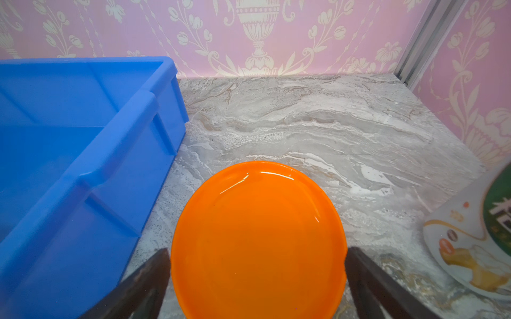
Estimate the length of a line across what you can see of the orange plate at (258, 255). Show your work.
Physical size ≈ 14.8 cm
Opposite edges: (173, 240), (345, 240)
Size in pixels = 345 − 173 = 172 px
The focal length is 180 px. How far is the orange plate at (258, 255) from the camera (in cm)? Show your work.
Depth = focal length × physical size / size in pixels = 180 × 14.8 / 172 = 15.5 cm
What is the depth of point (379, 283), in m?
0.07
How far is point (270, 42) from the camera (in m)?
0.38
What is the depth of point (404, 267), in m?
0.15
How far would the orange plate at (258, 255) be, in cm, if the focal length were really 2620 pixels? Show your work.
Depth = focal length × physical size / size in pixels = 2620 × 14.8 / 172 = 225.4 cm
